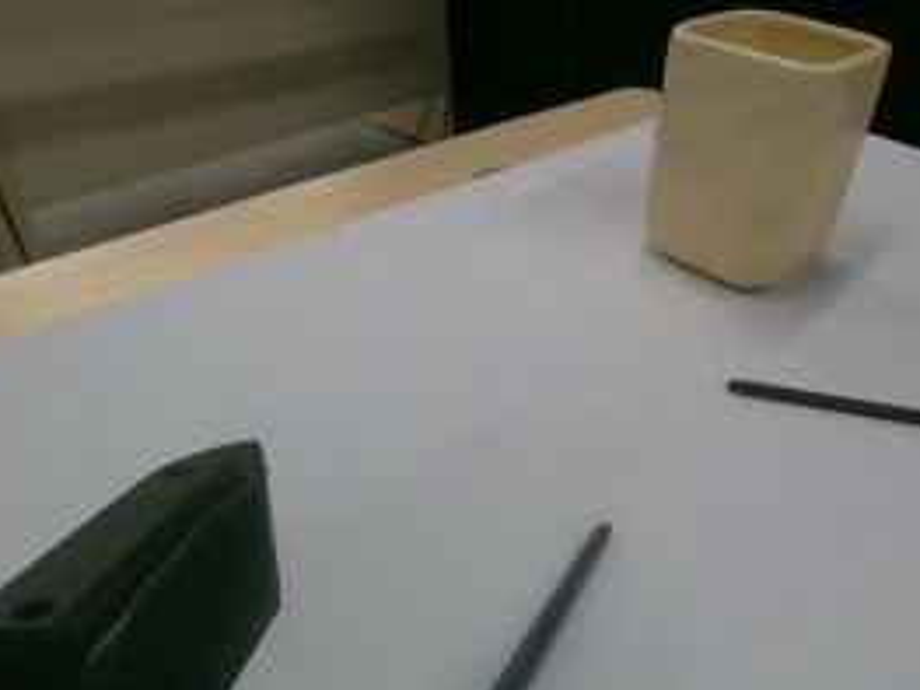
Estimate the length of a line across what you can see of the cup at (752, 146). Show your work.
Actual size ≈ 9.9 cm
Endpoints: (657, 120), (853, 175)
Size in pixels = sqrt((853 - 657)^2 + (175 - 120)^2) = 204 px
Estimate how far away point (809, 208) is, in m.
0.358
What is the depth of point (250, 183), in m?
1.575
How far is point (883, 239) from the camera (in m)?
0.439
